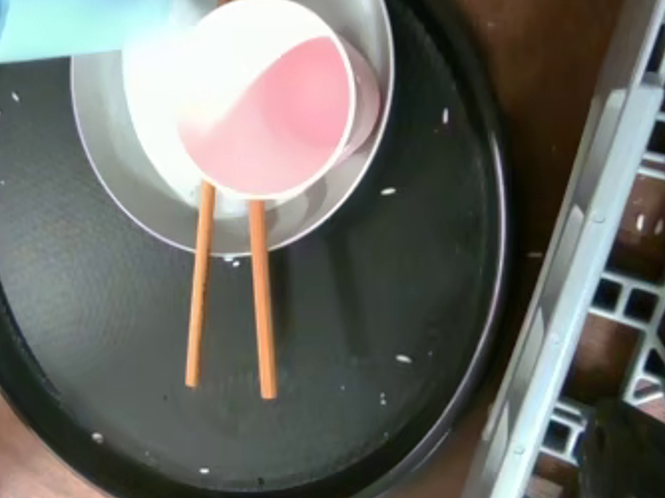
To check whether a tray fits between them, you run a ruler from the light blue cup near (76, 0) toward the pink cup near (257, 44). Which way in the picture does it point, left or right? right
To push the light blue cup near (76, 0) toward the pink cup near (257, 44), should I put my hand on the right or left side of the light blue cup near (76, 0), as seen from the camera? left
